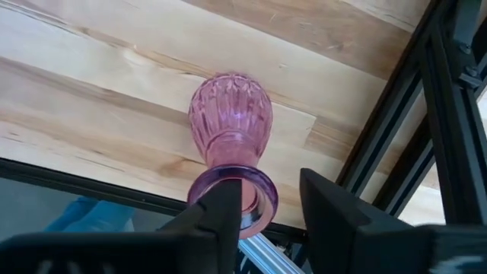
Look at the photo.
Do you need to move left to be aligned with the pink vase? Yes.
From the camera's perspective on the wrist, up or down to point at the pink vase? up
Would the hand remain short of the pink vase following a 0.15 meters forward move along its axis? No.
